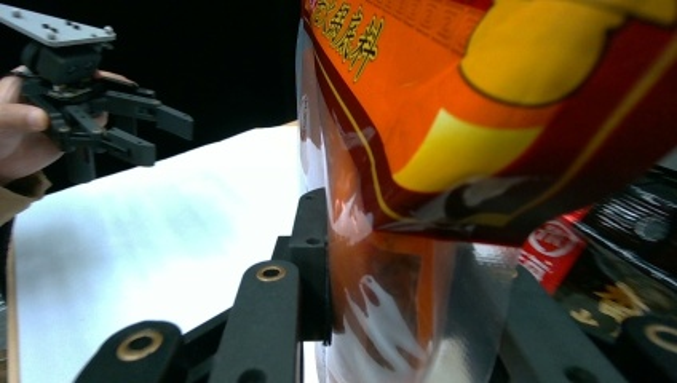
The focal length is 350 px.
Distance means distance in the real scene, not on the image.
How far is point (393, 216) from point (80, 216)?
572 mm

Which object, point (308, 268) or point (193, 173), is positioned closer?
point (308, 268)

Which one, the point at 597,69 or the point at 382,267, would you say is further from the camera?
the point at 382,267

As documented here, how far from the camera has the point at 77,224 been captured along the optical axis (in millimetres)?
472

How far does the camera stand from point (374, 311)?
6.6 cm

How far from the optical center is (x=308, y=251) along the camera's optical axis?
8.2 cm

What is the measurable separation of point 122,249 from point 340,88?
1.503ft

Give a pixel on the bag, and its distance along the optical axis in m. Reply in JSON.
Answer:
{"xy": [495, 118], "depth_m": 0.037}

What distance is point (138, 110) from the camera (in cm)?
35.2

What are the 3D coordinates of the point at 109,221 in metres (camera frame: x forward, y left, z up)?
(0.478, 0.317, -0.041)

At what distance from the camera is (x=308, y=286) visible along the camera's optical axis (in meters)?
0.081

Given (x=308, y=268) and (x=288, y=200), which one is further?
(x=288, y=200)

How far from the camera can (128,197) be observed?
1.709 feet

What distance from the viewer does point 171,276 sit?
40.0cm

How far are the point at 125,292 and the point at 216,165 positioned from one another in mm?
263

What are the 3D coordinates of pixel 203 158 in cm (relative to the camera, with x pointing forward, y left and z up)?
(60.6, 23.5, 5.7)

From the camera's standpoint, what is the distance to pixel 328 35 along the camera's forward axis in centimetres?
9.3
